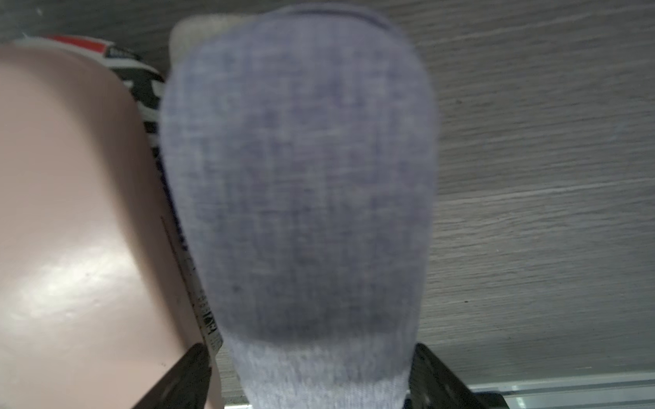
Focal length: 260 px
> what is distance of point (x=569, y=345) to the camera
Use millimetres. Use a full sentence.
Along the camera's viewing axis, point (x=569, y=345) is 190 millimetres out.
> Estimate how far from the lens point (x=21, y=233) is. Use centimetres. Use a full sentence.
Point (x=21, y=233) lies at roughly 6.0 centimetres from the camera.
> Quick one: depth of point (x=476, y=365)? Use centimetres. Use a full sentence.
From the lens, point (x=476, y=365) is about 19.8 centimetres away.
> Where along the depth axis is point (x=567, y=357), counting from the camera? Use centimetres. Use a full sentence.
In this image, the depth of point (x=567, y=357) is roughly 19.6 centimetres.
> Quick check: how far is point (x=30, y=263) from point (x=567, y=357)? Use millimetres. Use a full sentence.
From point (x=30, y=263) to point (x=567, y=357) it is 296 millimetres.
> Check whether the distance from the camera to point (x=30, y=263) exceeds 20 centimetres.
No.
